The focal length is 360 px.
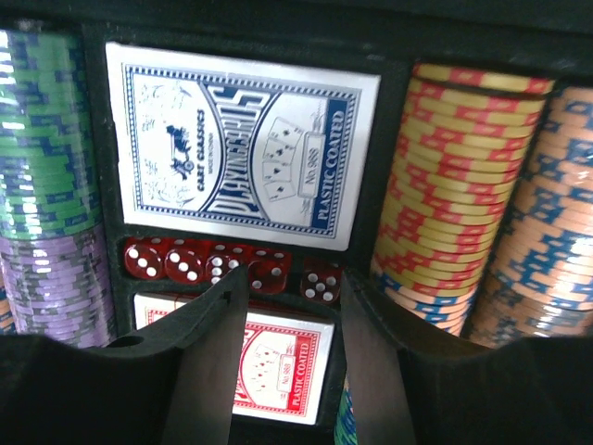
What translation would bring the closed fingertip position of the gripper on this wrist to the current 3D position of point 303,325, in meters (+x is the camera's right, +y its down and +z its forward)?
(0.004, 0.024, 0.012)

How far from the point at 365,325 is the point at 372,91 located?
0.242ft

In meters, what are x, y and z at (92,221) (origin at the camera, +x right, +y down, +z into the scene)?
(-0.080, -0.002, 0.142)

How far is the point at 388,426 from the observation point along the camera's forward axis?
71 mm

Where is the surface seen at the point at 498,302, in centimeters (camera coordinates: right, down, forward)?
(7.6, 2.9, 13.6)

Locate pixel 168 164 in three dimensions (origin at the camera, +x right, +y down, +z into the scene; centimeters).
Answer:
(-4.7, -2.3, 13.3)

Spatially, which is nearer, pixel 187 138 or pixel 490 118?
pixel 490 118

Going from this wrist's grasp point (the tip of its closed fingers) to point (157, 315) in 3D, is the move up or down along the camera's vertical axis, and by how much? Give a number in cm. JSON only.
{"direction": "down", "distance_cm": 2.1}

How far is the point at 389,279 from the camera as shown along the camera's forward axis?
5.18 inches

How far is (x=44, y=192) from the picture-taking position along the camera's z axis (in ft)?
0.409

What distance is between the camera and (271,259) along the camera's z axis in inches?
5.87

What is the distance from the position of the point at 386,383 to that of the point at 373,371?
11 mm

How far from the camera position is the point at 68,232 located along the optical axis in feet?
0.440

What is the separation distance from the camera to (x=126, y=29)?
116 millimetres

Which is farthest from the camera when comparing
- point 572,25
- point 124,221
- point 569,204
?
point 124,221

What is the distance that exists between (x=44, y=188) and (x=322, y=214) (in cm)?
9.8

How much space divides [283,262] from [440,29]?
0.097 m

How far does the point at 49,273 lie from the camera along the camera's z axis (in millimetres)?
136

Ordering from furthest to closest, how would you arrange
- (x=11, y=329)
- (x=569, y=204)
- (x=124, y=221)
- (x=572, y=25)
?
1. (x=11, y=329)
2. (x=124, y=221)
3. (x=569, y=204)
4. (x=572, y=25)

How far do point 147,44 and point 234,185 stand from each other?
5.4 cm

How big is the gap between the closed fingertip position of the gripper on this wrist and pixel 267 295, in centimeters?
2.0

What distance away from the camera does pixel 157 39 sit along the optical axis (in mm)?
117

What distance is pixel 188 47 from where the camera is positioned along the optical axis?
11.7 centimetres

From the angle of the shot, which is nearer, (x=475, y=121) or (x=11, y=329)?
(x=475, y=121)

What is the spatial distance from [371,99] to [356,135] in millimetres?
13

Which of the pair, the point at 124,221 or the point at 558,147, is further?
the point at 124,221

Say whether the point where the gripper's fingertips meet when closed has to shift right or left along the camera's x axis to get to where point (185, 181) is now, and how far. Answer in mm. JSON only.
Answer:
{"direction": "left", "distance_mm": 40}
